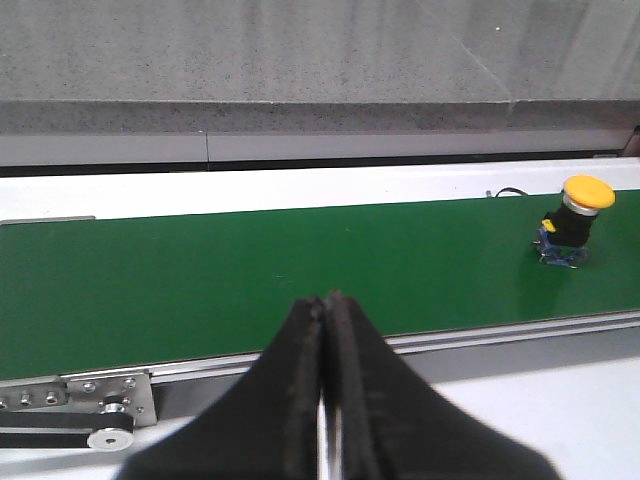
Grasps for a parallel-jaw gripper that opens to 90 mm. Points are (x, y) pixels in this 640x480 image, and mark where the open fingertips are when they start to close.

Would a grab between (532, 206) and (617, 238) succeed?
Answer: Yes

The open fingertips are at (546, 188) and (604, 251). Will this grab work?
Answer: Yes

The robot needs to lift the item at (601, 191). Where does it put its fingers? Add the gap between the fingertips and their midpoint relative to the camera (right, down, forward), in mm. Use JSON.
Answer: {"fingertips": [[539, 203], [610, 234]], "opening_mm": 59, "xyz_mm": [213, 1, 416]}

